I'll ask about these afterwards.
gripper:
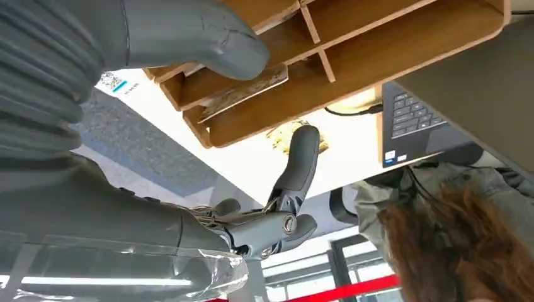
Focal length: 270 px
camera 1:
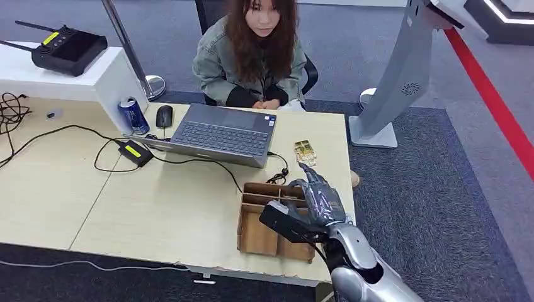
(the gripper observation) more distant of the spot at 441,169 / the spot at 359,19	spot at 441,169
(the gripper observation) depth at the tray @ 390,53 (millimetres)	175
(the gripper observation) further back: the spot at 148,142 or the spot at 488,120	spot at 148,142
